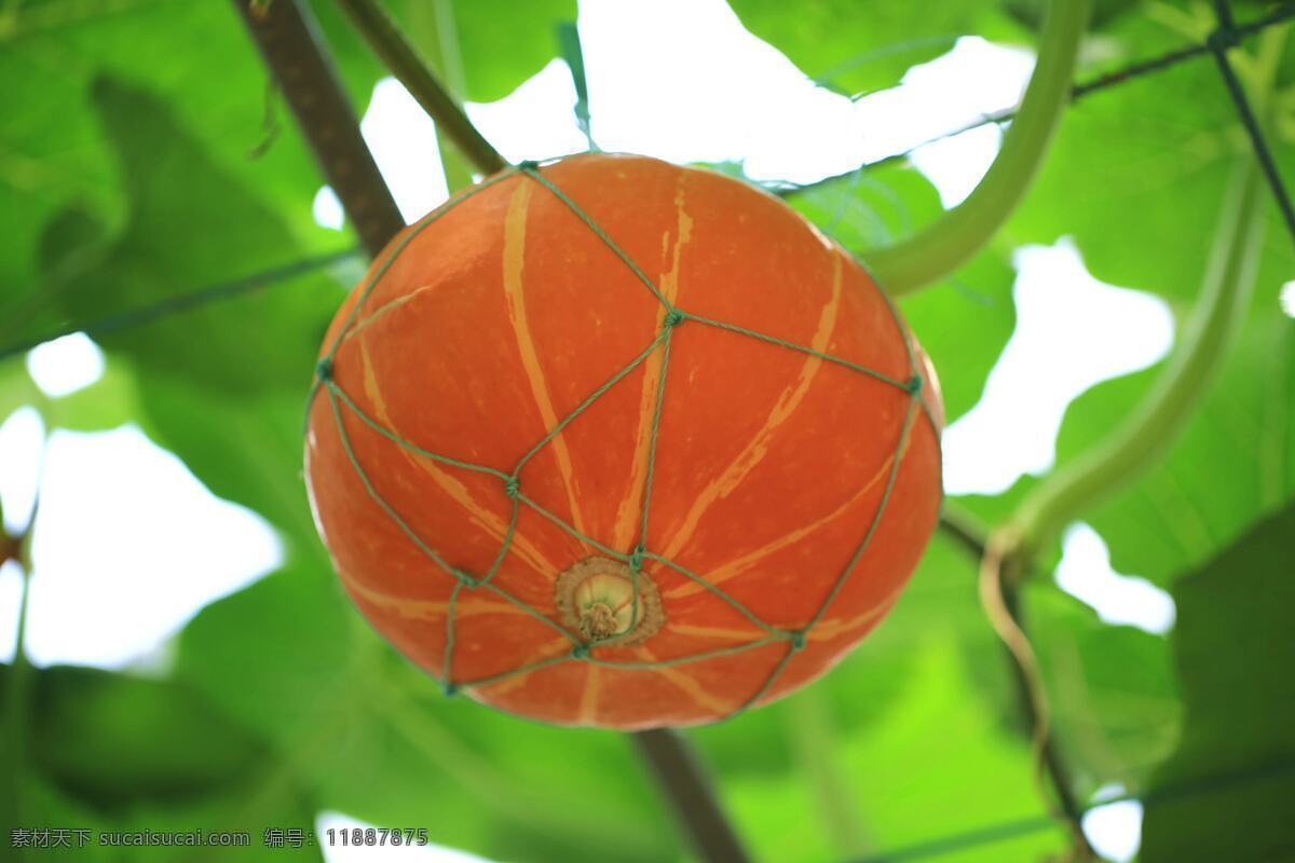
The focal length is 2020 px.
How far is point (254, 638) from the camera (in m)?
1.14
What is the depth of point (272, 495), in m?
1.13
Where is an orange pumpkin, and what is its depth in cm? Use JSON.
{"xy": [622, 446], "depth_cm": 61.1}
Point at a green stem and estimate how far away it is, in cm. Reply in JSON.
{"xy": [1176, 375], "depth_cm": 86.1}
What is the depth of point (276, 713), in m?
1.13
